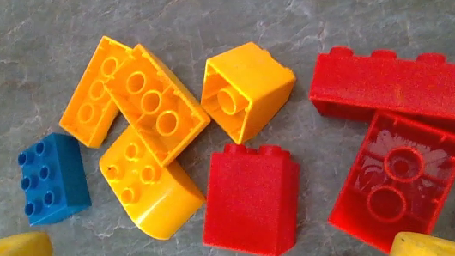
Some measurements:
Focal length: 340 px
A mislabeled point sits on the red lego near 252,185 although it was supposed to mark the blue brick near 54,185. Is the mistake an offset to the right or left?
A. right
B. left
A
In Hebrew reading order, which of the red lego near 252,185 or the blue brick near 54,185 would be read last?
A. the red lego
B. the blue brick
B
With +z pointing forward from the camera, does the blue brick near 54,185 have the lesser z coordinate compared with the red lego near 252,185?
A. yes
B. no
B
